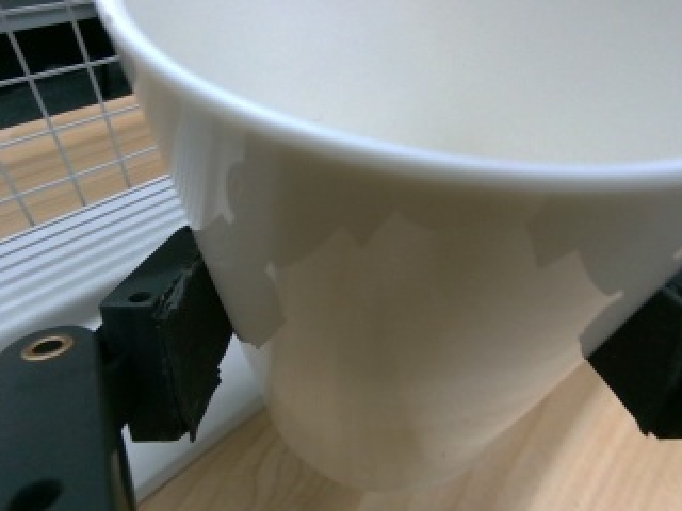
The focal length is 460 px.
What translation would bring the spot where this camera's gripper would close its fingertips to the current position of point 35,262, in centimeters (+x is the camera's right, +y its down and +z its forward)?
(-15.9, 0.1, 11.3)

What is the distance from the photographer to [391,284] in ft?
0.157

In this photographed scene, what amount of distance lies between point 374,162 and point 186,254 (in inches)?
2.27

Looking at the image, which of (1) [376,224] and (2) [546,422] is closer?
(1) [376,224]

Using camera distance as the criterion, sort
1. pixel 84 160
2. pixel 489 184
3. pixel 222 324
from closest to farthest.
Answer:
pixel 489 184
pixel 222 324
pixel 84 160

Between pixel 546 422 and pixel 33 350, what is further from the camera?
pixel 546 422

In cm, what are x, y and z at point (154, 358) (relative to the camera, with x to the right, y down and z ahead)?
(-2.9, 1.6, 7.3)

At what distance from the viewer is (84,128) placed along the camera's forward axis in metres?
0.334

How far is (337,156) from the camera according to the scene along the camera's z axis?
0.037 metres

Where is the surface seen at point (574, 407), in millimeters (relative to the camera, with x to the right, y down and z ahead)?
(101, 66, 194)

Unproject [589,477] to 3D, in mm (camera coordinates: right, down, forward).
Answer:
(96, 86, 172)

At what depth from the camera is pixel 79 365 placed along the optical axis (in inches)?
2.57

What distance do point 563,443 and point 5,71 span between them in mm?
2239

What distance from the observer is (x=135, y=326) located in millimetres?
72

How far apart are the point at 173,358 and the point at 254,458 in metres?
0.116

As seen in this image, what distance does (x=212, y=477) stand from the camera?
0.168m

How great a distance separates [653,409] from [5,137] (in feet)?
1.253

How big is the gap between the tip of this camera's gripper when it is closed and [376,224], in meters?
0.071

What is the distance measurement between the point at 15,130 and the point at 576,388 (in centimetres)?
37.7

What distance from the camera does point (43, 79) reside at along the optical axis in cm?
189.7

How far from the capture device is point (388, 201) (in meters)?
0.039

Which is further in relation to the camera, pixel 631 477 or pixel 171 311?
pixel 631 477

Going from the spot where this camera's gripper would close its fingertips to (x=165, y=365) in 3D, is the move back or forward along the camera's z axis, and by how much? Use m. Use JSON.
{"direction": "back", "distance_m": 0.037}

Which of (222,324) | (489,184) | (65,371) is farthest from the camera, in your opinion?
(222,324)

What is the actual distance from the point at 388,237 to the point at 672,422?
67 millimetres

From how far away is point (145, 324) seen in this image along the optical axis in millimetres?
71

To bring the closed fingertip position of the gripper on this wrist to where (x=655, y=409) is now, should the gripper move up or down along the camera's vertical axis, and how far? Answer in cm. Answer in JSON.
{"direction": "down", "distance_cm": 2.4}
